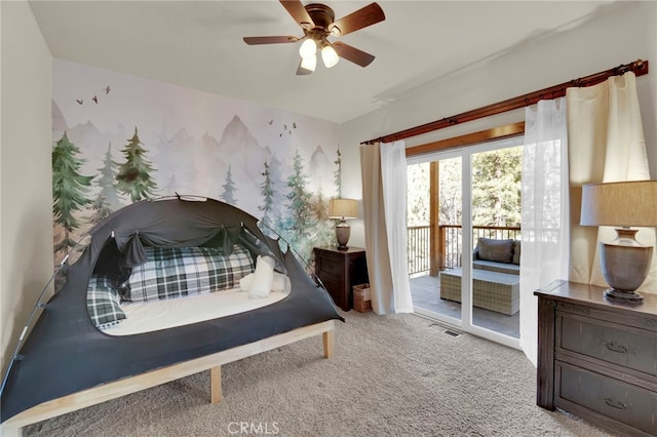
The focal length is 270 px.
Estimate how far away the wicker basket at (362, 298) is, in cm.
344.3
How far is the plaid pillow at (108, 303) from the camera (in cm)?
179.6
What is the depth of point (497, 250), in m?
2.752
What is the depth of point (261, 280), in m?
2.428
